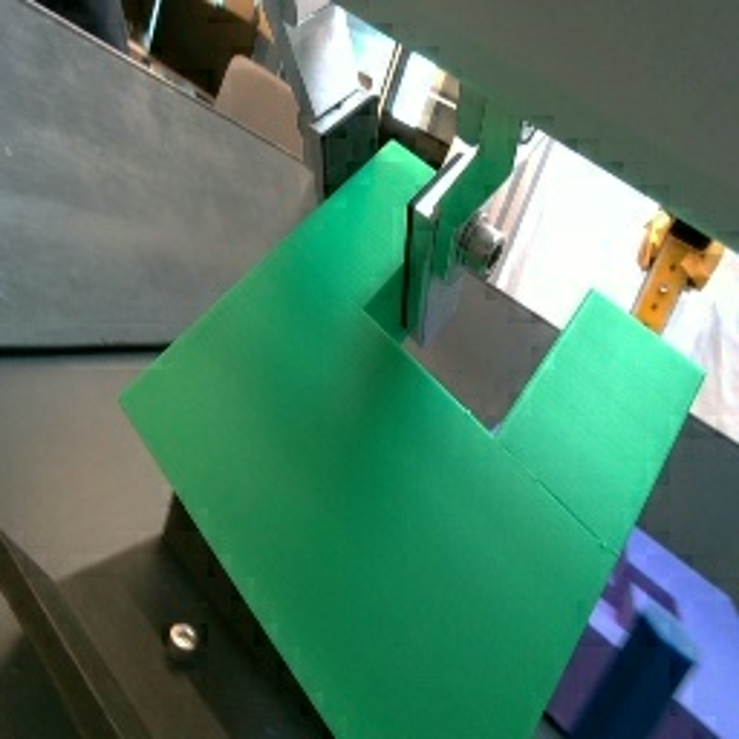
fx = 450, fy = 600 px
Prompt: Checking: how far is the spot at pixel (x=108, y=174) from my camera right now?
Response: 36.0 centimetres.

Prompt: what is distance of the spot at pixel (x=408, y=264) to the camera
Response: 11.9 centimetres.

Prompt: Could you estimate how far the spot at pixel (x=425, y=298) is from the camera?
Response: 12.5 centimetres.

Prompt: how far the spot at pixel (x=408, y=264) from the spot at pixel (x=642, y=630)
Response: 13.8 centimetres.

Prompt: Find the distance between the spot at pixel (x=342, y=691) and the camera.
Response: 8.2 centimetres.

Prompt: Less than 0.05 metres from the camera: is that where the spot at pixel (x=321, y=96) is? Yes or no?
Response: No.

